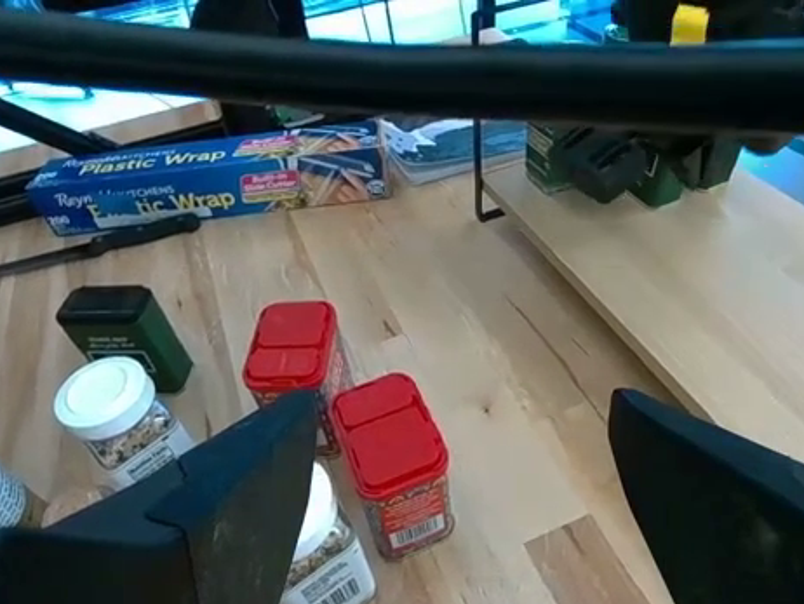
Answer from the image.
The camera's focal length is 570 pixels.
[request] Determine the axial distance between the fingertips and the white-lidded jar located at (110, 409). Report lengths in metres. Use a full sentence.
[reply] For the fingertips to be even with the white-lidded jar located at (110, 409), the arm must advance 0.143 metres.
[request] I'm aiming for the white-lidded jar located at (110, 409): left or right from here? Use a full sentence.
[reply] To grasp the white-lidded jar located at (110, 409), the jaws have to slide left.
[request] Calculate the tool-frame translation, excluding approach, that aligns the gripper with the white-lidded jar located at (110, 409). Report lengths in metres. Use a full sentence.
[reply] The sideways and vertical offset from the gripper's axis to the white-lidded jar located at (110, 409) is 0.158 metres left and 0.082 metres down.
